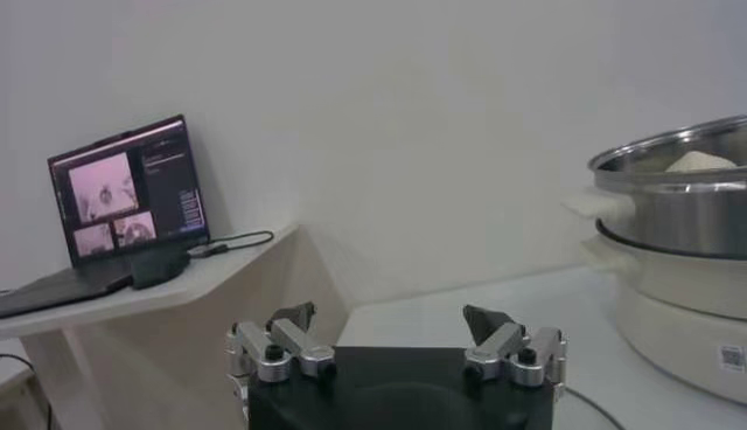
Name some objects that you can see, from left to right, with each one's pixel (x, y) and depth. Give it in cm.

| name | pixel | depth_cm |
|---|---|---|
| black laptop | [119, 196] | 80.4 |
| white electric steamer pot | [675, 245] | 34.2 |

